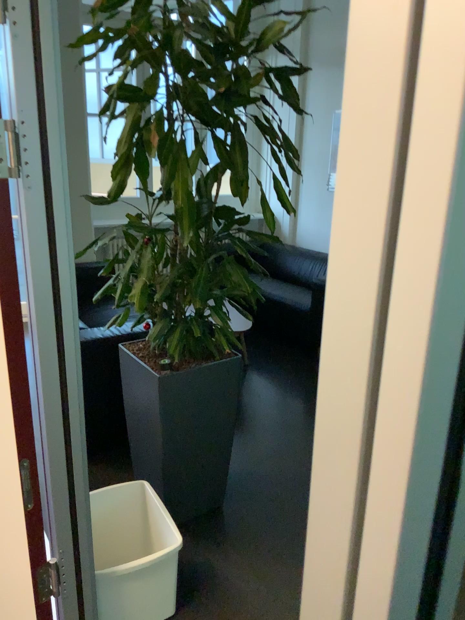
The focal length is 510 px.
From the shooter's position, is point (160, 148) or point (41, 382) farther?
point (160, 148)

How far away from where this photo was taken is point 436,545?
390 millimetres

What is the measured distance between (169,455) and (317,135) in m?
3.82

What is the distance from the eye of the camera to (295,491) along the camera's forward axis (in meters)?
2.40

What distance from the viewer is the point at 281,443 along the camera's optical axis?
281 cm

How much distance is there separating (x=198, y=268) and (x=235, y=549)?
3.76 feet

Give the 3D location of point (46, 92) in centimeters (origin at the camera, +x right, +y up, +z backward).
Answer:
(-39, 44, -108)

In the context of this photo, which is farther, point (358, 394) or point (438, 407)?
point (358, 394)

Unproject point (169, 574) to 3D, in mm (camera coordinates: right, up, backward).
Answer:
(-210, -918, -1741)

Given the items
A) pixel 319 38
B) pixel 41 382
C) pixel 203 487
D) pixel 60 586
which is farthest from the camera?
pixel 319 38

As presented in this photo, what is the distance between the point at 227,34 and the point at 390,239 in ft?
5.58

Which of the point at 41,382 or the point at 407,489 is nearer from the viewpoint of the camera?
the point at 407,489

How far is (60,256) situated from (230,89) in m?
0.98

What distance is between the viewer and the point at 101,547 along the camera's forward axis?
189 cm

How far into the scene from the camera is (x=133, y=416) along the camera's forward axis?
2252 millimetres

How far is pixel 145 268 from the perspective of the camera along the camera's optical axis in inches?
77.4

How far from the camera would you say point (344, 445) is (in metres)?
0.39

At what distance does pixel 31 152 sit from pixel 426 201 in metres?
1.00

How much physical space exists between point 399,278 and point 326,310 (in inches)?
2.8

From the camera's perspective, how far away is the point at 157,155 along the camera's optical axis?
171 centimetres

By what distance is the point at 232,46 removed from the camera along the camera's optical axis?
1.77 meters

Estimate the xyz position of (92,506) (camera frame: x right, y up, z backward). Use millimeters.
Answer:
(-561, -816, -2064)

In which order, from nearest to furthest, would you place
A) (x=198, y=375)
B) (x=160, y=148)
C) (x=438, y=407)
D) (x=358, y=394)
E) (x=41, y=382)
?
(x=438, y=407) < (x=358, y=394) < (x=41, y=382) < (x=160, y=148) < (x=198, y=375)
